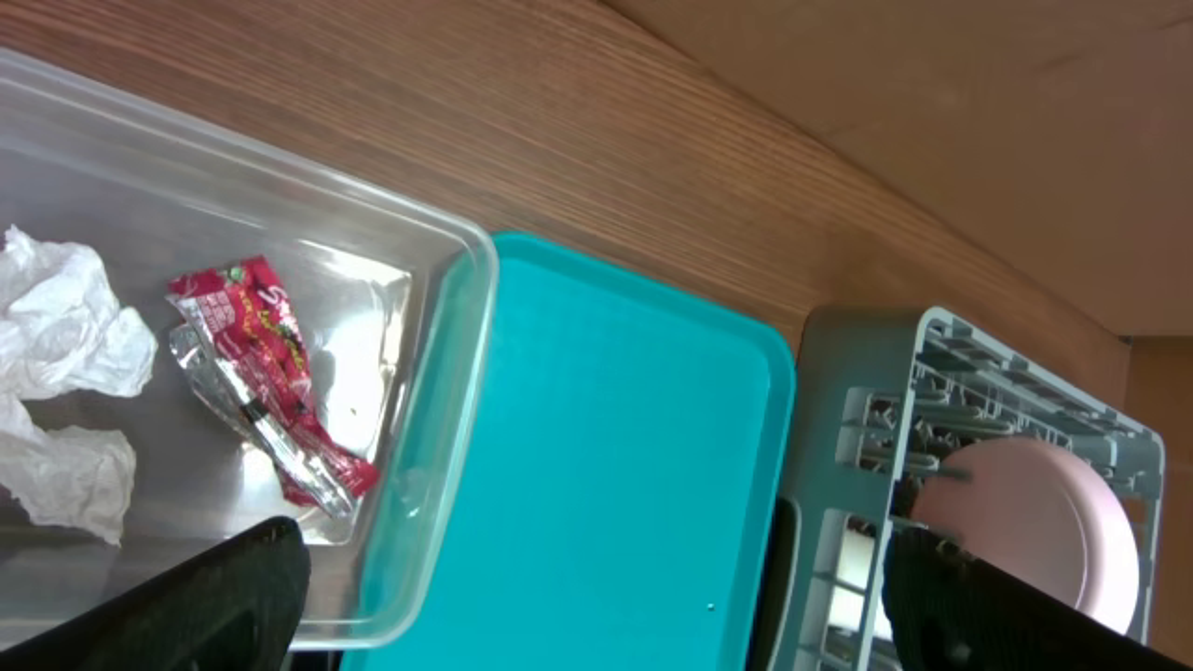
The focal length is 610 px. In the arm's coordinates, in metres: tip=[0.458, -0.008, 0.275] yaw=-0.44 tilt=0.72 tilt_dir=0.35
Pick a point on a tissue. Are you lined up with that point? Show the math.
Tissue: pixel (77, 343)
Where the gripper would land if it went straight down: (331, 410)
Gap right in the picture ≈ -0.107 m
Gap up in the picture ≈ 0.033 m
Picture right, in the arm's axes = (cos(yaw), sin(yaw)) = (cos(-0.44), sin(-0.44)) = (0.905, -0.426)
Picture up, in the arm's axes = (-sin(yaw), cos(yaw)) = (0.426, 0.905)
Move = gap right × picture right + gap up × picture up = -0.107 × (0.905, -0.426) + 0.033 × (0.426, 0.905) = (-0.083, 0.075) m
Target = tip + move = (0.458, -0.008) + (-0.083, 0.075) = (0.375, 0.067) m
Distance to move = √((-0.083)² + 0.075²) = 0.112 m
Lined up (within 0.02 m)? 0.112 ≥ 0.02, so no
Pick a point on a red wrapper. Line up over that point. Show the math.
Red wrapper: pixel (233, 301)
Where the gripper would land if it went straight down: (331, 410)
Gap right in the picture ≈ -0.048 m
Gap up in the picture ≈ 0.056 m
Picture right, in the arm's axes = (cos(yaw), sin(yaw)) = (cos(-0.44), sin(-0.44)) = (0.905, -0.426)
Picture up, in the arm's axes = (-sin(yaw), cos(yaw)) = (0.426, 0.905)
Move = gap right × picture right + gap up × picture up = -0.048 × (0.905, -0.426) + 0.056 × (0.426, 0.905) = (-0.020, 0.071) m
Target = tip + move = (0.458, -0.008) + (-0.020, 0.071) = (0.438, 0.063) m
Distance to move = √((-0.020)² + 0.071²) = 0.074 m
Lined up before the move (within 0.02 m)? 0.074 ≥ 0.02, so no
